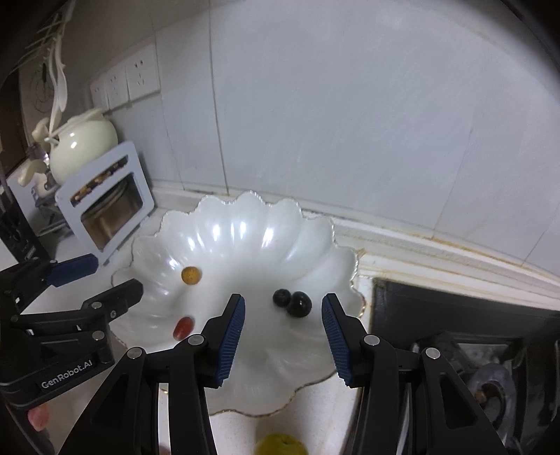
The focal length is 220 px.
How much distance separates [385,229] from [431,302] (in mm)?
128

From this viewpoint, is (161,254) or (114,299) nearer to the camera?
(114,299)

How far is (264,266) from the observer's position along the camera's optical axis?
0.294 m

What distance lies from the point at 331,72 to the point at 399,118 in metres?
0.092

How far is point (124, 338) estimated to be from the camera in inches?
6.13

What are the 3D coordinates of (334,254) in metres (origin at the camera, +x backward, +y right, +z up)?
(-0.250, 0.061, -0.017)

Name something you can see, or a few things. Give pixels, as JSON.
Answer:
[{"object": "green fruit", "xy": [280, 446]}]

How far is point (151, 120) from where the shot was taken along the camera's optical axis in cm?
28.6

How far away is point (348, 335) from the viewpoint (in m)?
0.080

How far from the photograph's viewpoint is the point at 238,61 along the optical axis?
7.65 inches

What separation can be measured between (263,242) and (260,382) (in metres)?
0.189

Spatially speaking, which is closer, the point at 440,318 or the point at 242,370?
the point at 242,370

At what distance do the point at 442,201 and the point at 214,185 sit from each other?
358 mm

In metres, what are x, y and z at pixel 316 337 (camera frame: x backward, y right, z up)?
(-0.208, 0.035, -0.101)

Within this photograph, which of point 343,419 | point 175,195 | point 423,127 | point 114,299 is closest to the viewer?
point 114,299

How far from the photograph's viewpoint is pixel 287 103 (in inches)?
8.77

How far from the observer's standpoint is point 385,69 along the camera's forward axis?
0.157 m

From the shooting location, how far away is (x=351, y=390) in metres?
0.180
